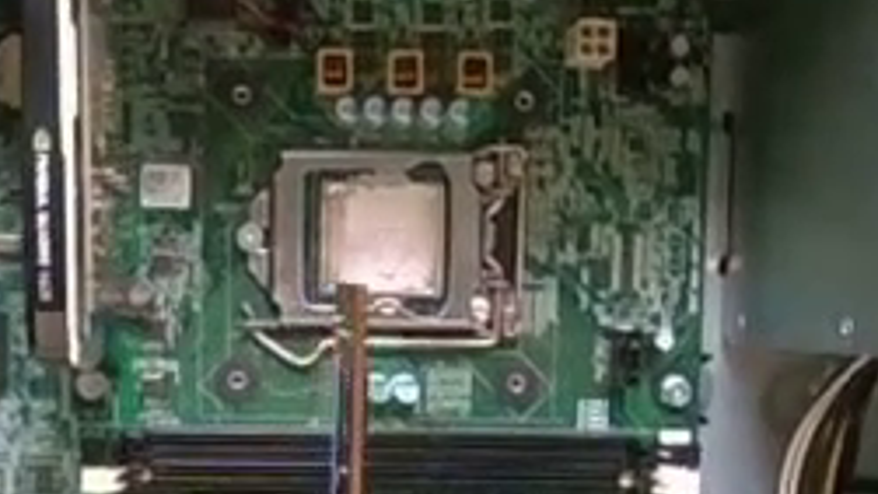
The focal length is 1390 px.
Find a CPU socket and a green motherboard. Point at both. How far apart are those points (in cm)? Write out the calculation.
CPU socket: at (418, 229), depth ≈ 36.4 cm
Green motherboard: at (400, 54), depth ≈ 35.8 cm
Difference across the image ≈ 4.5 cm
Depth difference = 36.4 - 35.8 = 0.6 cm
Distance = √(difference across the image² + depth difference²) = √(4.5² + 0.6²) = 4.5 cm
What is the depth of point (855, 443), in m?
0.368
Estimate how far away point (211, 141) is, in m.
0.367
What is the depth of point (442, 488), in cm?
36.9
